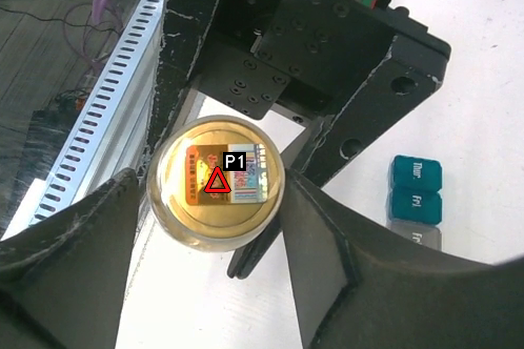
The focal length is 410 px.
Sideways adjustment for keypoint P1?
Right: 0.3 cm.

